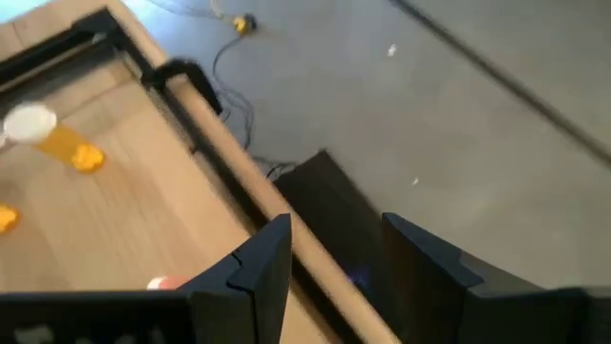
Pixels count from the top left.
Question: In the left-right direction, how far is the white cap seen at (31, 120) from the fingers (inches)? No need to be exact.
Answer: Something like 7 in left.

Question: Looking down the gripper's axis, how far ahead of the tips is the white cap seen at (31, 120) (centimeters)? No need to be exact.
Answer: Close to 9 cm.

